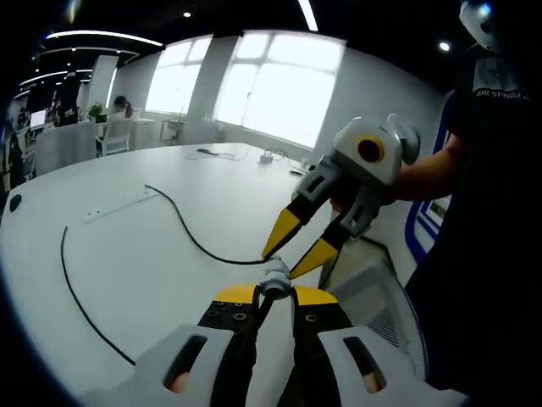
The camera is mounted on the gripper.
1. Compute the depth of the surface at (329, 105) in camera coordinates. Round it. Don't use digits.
Two hundred twelve centimetres.
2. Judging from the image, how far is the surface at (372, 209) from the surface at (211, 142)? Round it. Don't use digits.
One hundred ninety-four centimetres.
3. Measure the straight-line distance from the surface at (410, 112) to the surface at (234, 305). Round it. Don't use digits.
Two hundred eighty-three centimetres.
